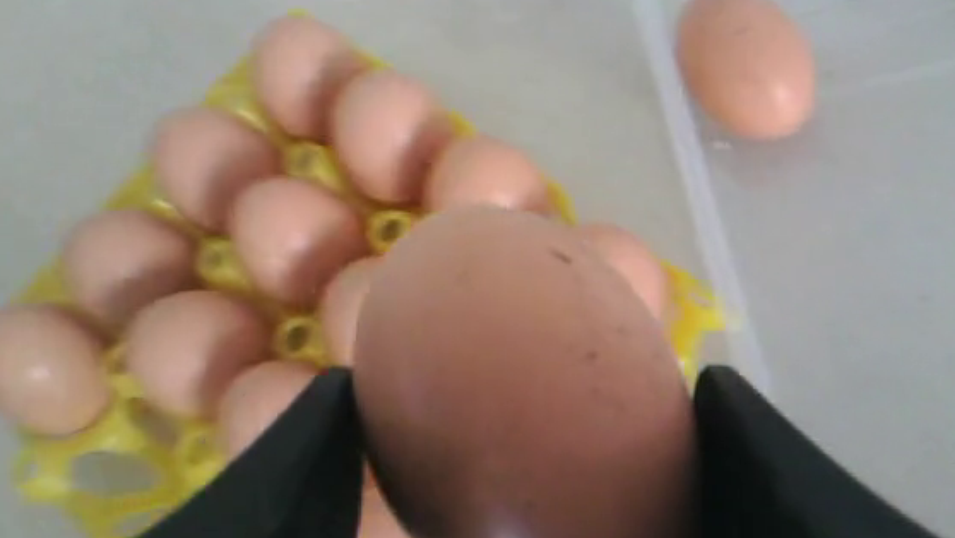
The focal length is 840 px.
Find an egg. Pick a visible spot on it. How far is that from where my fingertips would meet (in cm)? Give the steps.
Where the fingertips would meet: at (527, 426), depth ≈ 12.0 cm
Egg: at (745, 57), depth ≈ 29.3 cm
Forward = object depth - fingertip depth = 29.3 - 12.0 = 17.3 cm
Right of the fingertips ≈ 7.5 cm
Down from the fingertips ≈ -8.2 cm
Straight-line distance = √(forward² + right² + down²) = √(17.3² + 7.5² + (-8.2)²) = 20.6 cm
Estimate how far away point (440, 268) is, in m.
0.107
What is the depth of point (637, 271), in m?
0.244
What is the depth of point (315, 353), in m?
0.279
